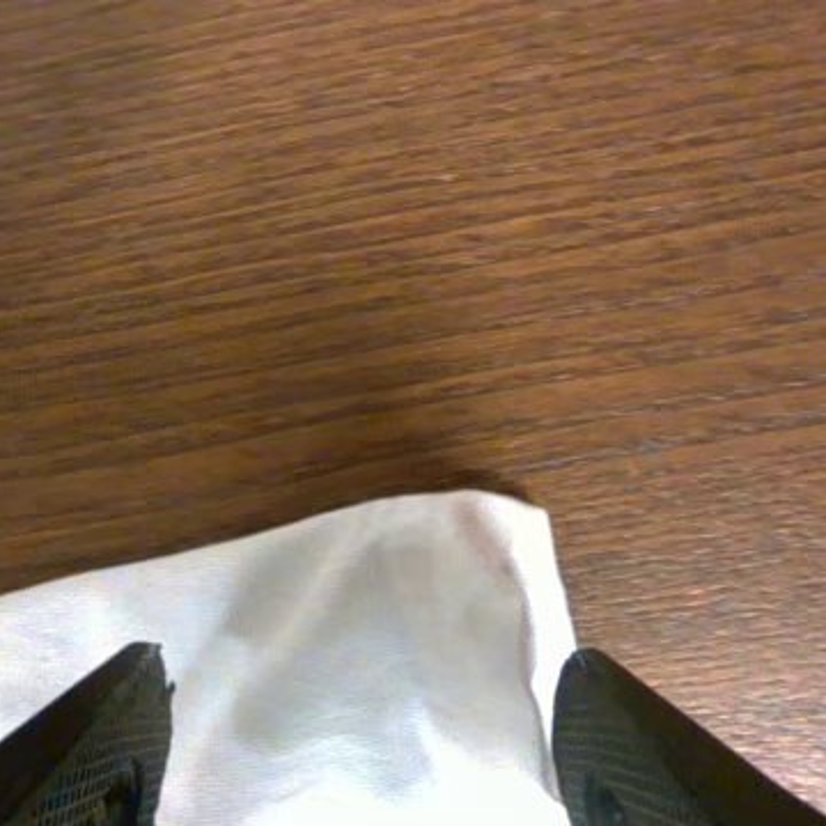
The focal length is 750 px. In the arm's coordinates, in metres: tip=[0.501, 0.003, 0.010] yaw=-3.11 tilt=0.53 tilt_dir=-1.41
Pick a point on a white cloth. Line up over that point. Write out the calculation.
White cloth: at (359, 629)
Going straight down, the gripper lands at: (368, 654)
Gap right in the image ≈ -0.002 m
Gap up in the image ≈ 0.003 m
Image right, in the arm's axes = (cos(yaw), sin(yaw)) = (cos(-3.11), sin(-3.11)) = (-1.000, -0.032)
Image up, in the arm's axes = (-sin(yaw), cos(yaw)) = (0.032, -1.000)
Move = gap right · image right + gap up · image up = -0.002 · (-1.000, -0.032) + 0.003 · (0.032, -1.000) = (0.002, -0.003) m
Goal = tip + move = (0.501, 0.003) + (0.002, -0.003) = (0.503, 0.000) m
Length of the move = √(0.002² + (-0.003)²) = 0.004 m
Lined up before the move (within 0.02 m)? 0.004 < 0.02, so yes
